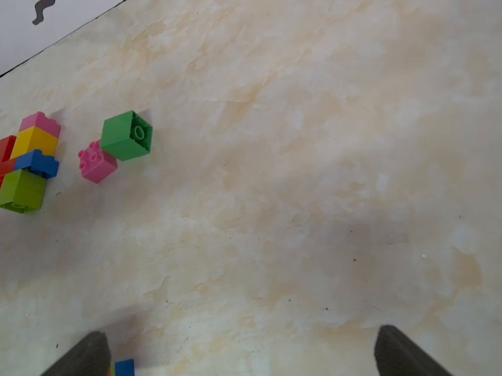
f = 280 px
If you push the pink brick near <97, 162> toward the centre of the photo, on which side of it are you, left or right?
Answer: left
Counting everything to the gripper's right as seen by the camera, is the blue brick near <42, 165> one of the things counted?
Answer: no
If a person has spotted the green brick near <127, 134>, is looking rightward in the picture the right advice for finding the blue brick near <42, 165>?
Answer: no
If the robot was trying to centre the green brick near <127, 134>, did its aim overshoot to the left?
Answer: no
